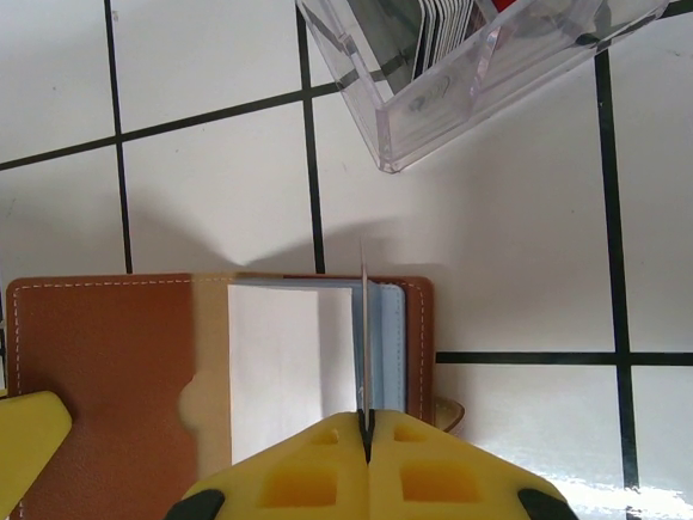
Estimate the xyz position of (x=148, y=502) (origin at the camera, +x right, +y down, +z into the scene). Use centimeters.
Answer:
(-7.2, 8.8, 17.1)

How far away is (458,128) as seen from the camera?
0.515 feet

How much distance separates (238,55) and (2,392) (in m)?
0.149

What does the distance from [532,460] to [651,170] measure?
97mm

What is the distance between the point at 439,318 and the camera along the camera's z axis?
0.162 meters

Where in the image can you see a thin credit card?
[363,332]

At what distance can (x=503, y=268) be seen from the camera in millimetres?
152

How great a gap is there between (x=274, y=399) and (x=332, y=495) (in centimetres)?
9.7

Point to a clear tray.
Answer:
(502,77)

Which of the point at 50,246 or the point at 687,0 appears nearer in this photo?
the point at 687,0

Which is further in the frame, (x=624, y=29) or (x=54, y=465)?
(x=54, y=465)

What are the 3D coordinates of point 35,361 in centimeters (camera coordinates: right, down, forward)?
(-10.4, 3.4, 15.9)

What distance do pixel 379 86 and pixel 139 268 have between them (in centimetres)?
13.5

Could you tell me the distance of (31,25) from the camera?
0.794 feet

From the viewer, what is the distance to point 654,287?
13.5 centimetres

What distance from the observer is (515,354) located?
151 mm

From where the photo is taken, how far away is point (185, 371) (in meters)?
0.177

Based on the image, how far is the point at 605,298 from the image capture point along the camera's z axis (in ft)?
0.461
